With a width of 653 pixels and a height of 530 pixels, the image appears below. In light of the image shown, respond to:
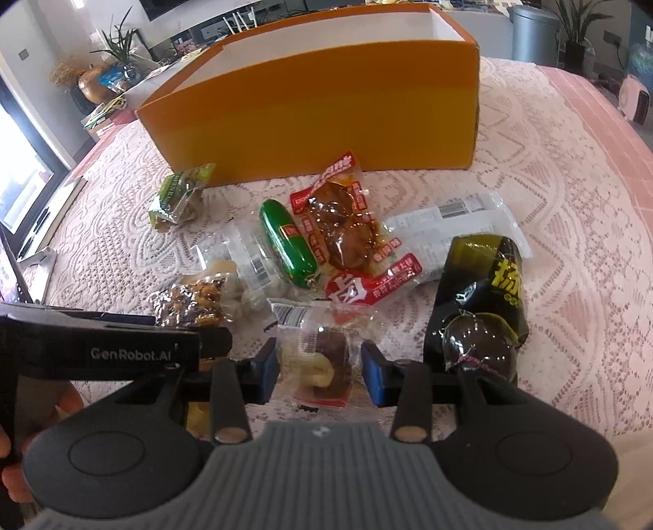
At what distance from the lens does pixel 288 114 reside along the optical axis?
8.36 inches

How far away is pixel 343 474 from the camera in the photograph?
0.148ft

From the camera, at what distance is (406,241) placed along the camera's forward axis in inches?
7.43

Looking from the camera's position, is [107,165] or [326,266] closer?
[326,266]

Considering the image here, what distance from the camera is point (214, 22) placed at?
131.7cm

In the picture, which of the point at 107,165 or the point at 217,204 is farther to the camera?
the point at 107,165

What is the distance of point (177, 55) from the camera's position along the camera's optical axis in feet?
4.97

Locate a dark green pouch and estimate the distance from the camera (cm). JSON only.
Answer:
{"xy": [486, 302], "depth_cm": 13.9}

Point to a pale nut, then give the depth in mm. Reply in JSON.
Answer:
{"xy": [323, 363], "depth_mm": 121}

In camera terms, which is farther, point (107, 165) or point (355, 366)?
point (107, 165)

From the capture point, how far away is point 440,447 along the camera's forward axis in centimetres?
5.1

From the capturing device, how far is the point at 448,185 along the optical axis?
0.739 feet

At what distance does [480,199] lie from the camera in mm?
200

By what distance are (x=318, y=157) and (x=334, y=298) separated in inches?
5.04

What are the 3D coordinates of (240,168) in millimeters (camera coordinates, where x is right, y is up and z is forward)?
(-76, 100, 269)

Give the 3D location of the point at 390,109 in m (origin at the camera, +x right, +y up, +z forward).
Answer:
(0.050, 0.120, 0.196)

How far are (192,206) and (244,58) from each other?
0.842 feet

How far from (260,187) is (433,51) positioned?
0.19 m

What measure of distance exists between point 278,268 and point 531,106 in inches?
14.02
